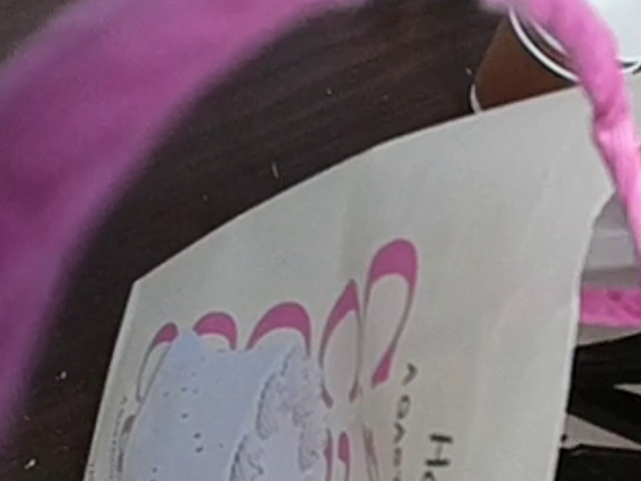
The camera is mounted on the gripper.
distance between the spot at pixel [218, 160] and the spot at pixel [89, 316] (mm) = 118
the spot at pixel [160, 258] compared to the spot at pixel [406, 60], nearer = spot at pixel [160, 258]
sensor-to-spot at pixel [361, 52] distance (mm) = 462
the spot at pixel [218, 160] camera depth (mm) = 405
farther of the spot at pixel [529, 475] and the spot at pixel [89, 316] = spot at pixel [89, 316]
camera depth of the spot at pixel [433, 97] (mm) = 458
